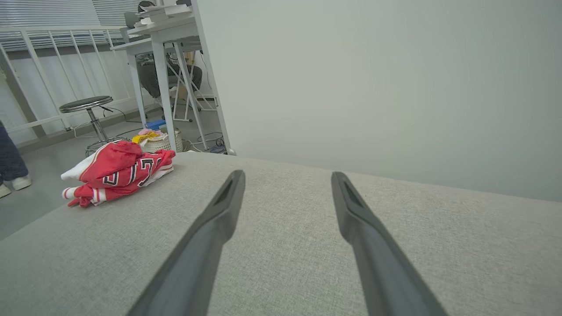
Prompt: Could you estimate how far the garment at (119, 175) is from the camera? Round it.
Response: 0.4m

Prompt: Please give distance of point (258, 148) from point (227, 19). Round it.
Response: 0.4m

Prompt: Pick the farther one: point (124, 69) or point (62, 91).
Response: point (124, 69)

Prompt: What is the distance between the camera and point (227, 19)? Round it.
Response: 0.6m

Prompt: what is distance of point (85, 29) to the camera
Round it.
Response: 2.3m

Prompt: What's the camera's distance to point (58, 263)? Round it.
Response: 0.3m

Prompt: Verify: point (258, 148) has smaller depth from the camera than point (52, 33).
Response: yes

